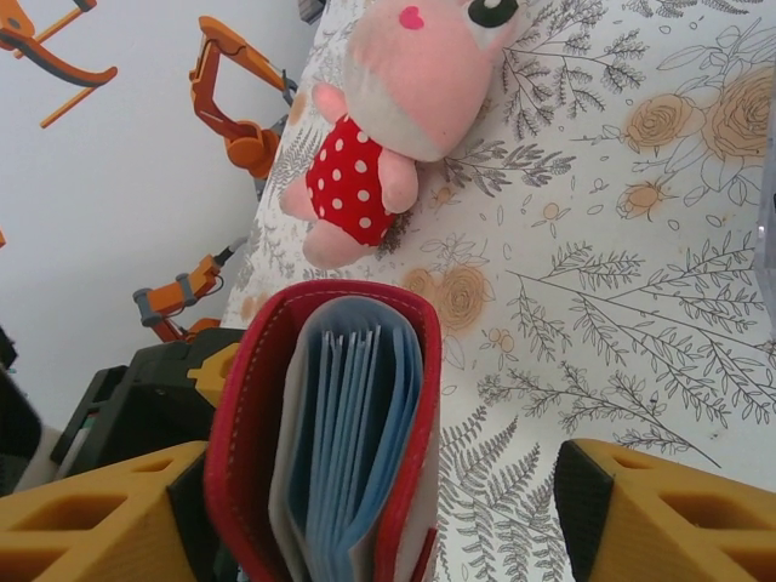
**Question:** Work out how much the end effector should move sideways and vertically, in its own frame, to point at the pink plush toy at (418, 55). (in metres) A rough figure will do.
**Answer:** 0.02m right; 0.07m up.

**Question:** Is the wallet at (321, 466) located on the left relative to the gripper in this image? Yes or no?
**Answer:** Yes.

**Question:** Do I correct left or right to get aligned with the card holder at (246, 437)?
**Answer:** Left.

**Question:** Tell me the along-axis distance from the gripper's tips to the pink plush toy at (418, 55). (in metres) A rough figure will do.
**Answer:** About 0.23m.

